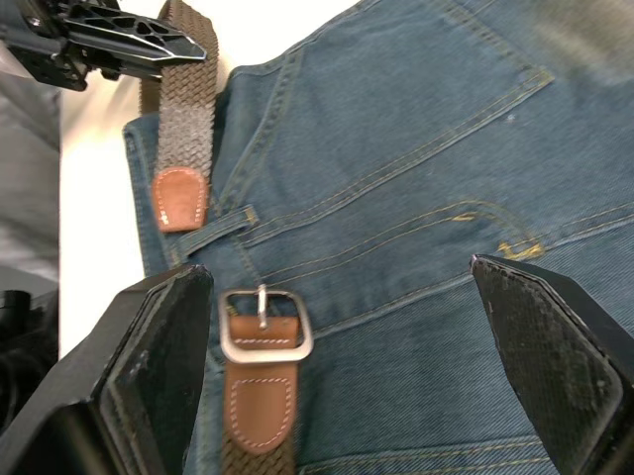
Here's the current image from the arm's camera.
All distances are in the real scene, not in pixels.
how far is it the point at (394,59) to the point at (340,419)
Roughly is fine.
24 cm
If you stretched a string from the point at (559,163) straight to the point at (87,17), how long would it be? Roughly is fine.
29 cm
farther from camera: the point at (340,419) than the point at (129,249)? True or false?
false
